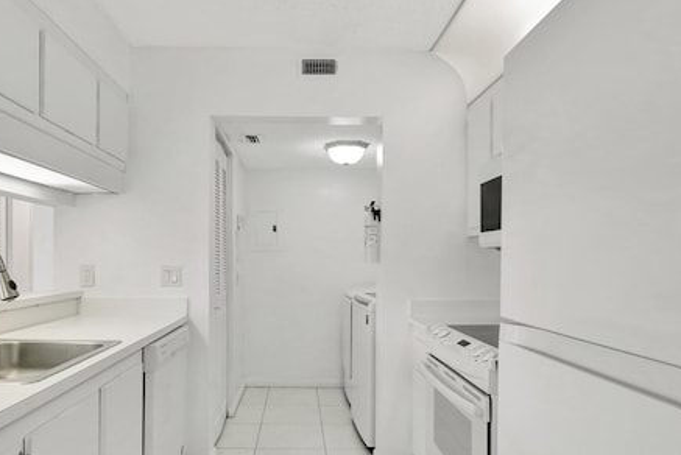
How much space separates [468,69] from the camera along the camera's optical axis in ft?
8.58

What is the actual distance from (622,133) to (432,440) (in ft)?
5.45

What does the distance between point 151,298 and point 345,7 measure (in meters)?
1.76

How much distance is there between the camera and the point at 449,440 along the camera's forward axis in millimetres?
1833

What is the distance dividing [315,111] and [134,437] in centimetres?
185

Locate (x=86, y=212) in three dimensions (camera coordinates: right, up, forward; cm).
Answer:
(-140, 8, 245)

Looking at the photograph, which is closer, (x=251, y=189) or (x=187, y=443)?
(x=187, y=443)

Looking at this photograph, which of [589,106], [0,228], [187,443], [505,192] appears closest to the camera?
[589,106]

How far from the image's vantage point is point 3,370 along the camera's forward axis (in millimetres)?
1592

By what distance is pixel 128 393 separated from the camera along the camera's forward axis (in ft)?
5.32

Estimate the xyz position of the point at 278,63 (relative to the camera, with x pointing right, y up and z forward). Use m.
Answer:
(-0.35, 0.90, 2.63)

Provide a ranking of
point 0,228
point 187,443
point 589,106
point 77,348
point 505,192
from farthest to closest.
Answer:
1. point 0,228
2. point 187,443
3. point 77,348
4. point 505,192
5. point 589,106

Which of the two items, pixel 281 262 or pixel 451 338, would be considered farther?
pixel 281 262

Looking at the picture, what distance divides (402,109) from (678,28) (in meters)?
2.01

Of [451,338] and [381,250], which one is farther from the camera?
[381,250]

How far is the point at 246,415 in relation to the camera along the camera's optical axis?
350cm

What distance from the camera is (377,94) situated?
270cm

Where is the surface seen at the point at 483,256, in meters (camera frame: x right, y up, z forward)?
(0.80, -0.17, 2.70)

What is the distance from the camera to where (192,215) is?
252cm

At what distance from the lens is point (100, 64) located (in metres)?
2.18

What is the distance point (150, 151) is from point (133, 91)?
0.35 meters

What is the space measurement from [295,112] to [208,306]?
3.86ft

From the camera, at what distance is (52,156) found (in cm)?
169
